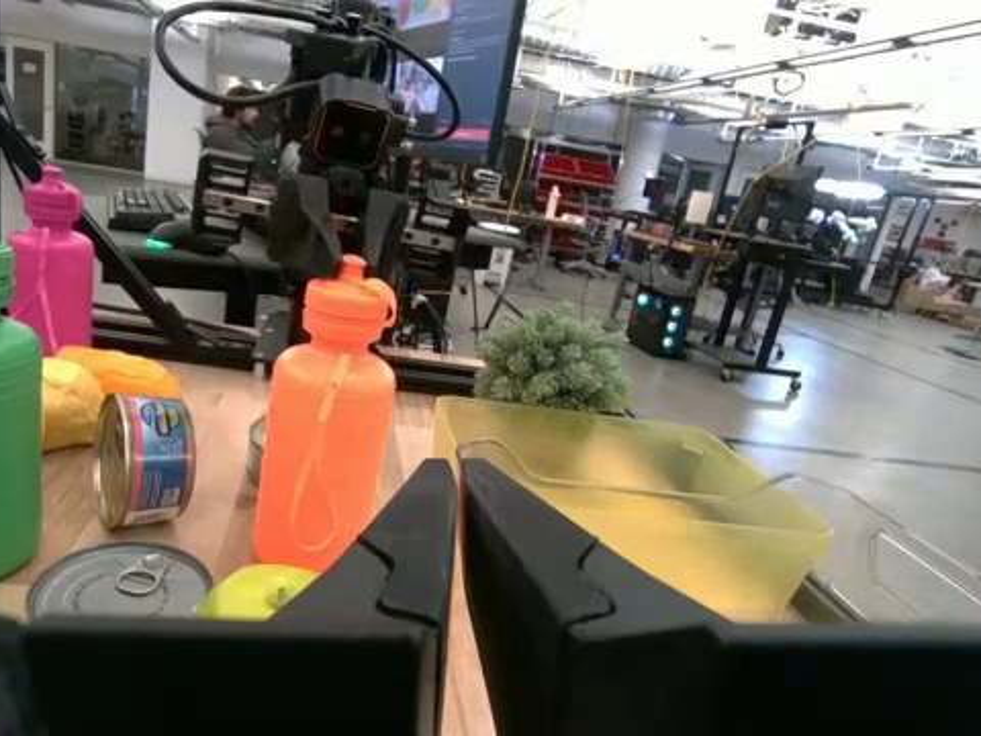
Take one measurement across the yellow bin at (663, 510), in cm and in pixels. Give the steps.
Actual size ≈ 25.5 cm
Edges: (498, 402), (805, 574)
Size in the image = sqrt((805 - 498)^2 + (574 - 402)^2) = 352 px
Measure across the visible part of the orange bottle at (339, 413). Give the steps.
Actual size ≈ 7.0 cm
Edges: (271, 405), (391, 420)
Size in the image = sqrt((391 - 271)^2 + (420 - 405)^2) = 121 px
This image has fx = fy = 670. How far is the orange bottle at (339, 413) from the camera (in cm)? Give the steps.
Depth = focal length * actual size / size in the image = 670 * 7.0 / 121 = 38.8 cm
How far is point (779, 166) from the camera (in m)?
4.355
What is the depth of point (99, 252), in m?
0.706
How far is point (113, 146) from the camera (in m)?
4.881
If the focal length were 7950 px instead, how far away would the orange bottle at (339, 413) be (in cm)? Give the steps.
Depth = focal length * actual size / size in the image = 7950 * 7.0 / 121 = 459.9 cm
